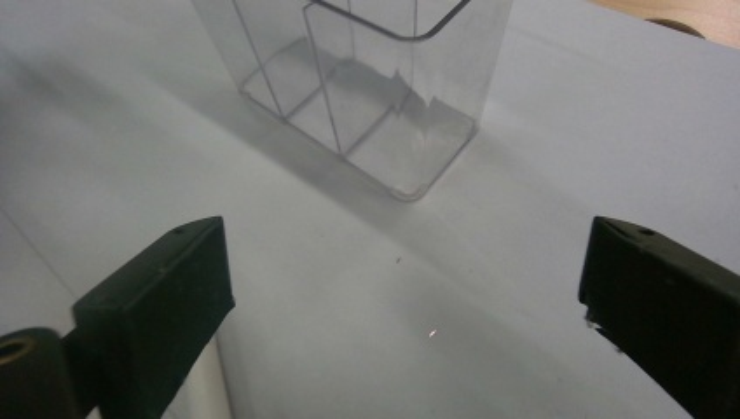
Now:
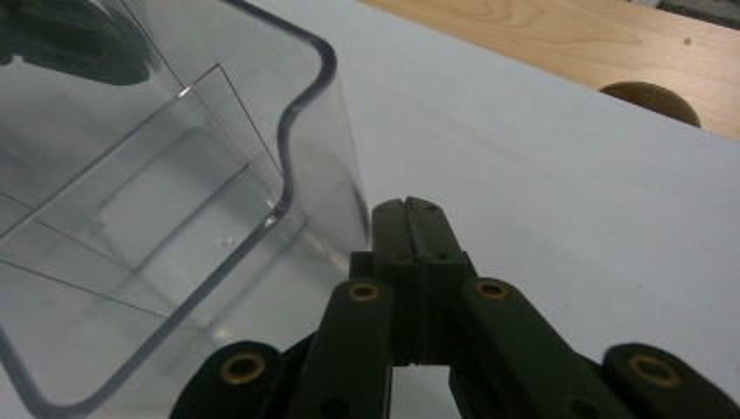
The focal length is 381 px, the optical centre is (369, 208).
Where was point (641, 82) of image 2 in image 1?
[663, 19]
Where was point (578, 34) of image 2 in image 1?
out of view
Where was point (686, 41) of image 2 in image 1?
out of view
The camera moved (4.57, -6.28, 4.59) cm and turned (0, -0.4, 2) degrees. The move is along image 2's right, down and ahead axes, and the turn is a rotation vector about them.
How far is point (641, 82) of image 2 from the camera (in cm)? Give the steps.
Same point in image 1: (663, 19)
Lens distortion: small
With the camera's turn undone = (663, 19) rotated by (0, 0.4, -2) degrees = (660, 8)
Parallax in y = 8 - 82 = -74 px
Pixels from centre = 8 - 208 = -200 px
Depth = (focal length · move down - pixels from centre · move ahead) / parallax = (381 · (-6.28) - (-200) · 4.59) / (-74) = (-2392.68 - (-918)) / (-74) = -1474.68 / (-74) = 19.9 cm
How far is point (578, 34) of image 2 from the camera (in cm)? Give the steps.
Same point in image 1: out of view, so can't triangulate
Depth ≈ 21.6 cm
